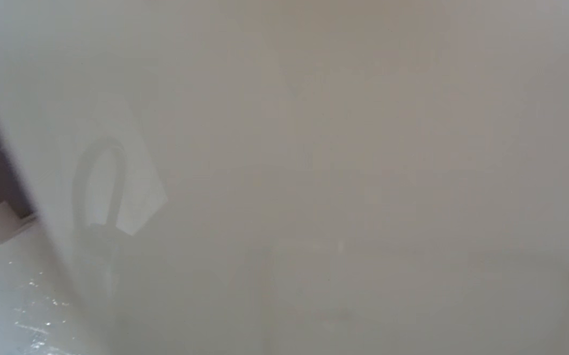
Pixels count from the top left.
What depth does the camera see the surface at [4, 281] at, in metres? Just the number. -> 0.180
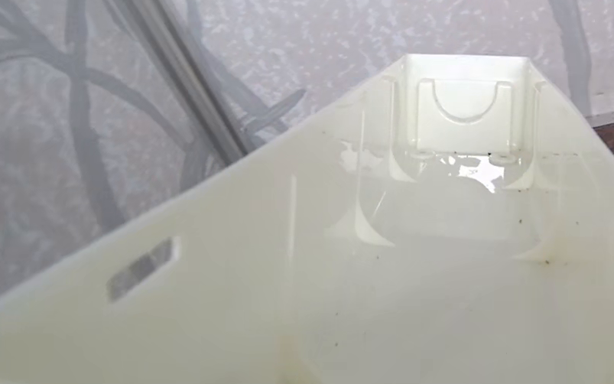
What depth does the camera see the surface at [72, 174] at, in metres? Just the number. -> 0.464
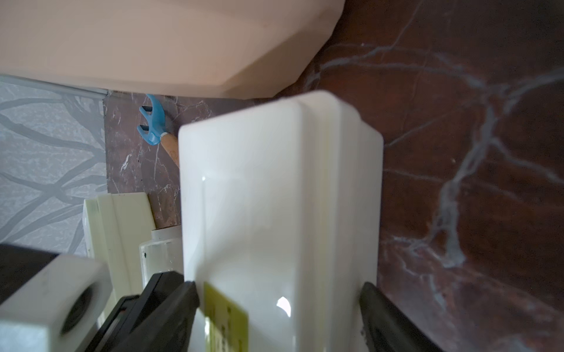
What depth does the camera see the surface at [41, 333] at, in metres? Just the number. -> 0.078
